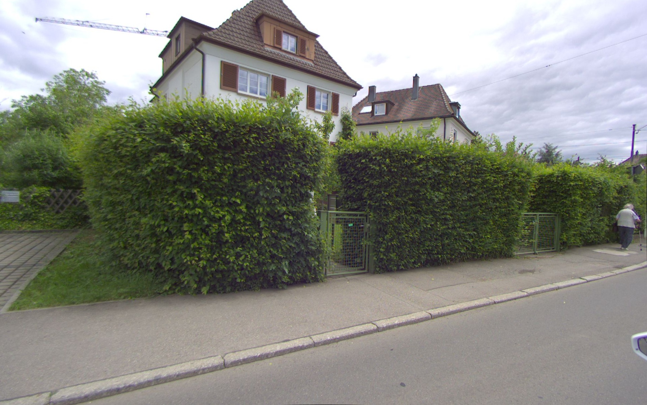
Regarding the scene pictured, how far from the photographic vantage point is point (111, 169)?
505 cm

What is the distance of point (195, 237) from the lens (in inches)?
185

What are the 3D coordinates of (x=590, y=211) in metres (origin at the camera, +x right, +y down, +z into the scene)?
(9.12, 0.23, 11.44)

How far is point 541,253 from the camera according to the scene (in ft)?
31.2

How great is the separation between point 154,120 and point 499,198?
786cm

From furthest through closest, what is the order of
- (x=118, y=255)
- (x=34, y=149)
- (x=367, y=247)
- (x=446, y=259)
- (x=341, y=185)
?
(x=34, y=149) → (x=446, y=259) → (x=341, y=185) → (x=367, y=247) → (x=118, y=255)

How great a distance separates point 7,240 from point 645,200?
26.6 meters

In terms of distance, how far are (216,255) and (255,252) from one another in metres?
0.59

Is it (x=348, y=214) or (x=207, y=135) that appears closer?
(x=207, y=135)

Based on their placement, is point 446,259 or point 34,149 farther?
point 34,149

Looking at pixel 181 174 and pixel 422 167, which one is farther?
pixel 422 167

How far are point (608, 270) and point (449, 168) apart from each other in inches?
183

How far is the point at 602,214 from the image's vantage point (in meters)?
12.0

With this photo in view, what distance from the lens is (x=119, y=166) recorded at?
5054mm

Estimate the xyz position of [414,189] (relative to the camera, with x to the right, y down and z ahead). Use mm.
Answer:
(1808, -304, 6733)

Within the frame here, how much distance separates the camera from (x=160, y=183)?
4.80m

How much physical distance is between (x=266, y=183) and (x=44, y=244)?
20.0 feet

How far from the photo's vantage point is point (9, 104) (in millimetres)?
33386

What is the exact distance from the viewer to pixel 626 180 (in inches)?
473

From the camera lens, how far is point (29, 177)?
9813 millimetres

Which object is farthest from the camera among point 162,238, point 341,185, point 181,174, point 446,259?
point 446,259

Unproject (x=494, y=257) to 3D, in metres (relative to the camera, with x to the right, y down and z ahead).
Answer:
(4.29, 1.29, 8.43)

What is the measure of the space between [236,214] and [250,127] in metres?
1.25
